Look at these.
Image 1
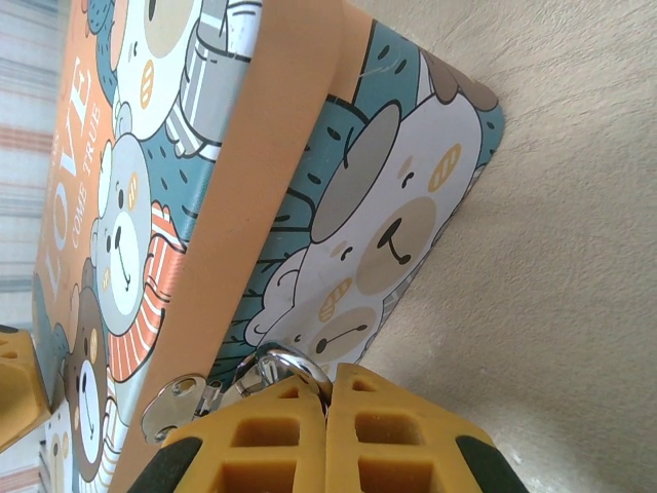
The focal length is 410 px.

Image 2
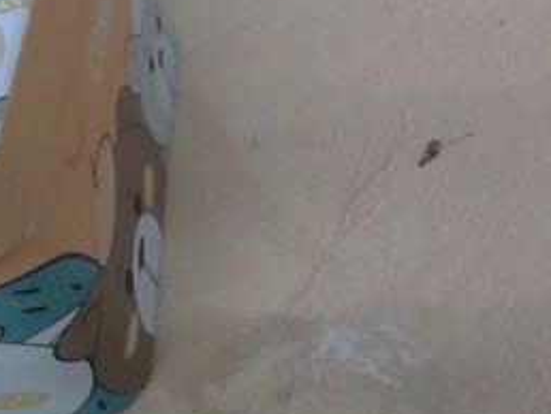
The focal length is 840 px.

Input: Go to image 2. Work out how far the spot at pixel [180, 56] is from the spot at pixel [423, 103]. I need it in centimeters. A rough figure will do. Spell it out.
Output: Seven centimetres.
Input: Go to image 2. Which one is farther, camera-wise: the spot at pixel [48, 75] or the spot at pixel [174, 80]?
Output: The spot at pixel [174, 80].
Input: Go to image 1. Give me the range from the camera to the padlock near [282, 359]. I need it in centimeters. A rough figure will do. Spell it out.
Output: Nine centimetres.
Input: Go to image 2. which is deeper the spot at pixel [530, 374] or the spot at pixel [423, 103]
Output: The spot at pixel [423, 103].
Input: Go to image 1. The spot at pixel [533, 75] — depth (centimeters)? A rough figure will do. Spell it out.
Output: Nine centimetres.
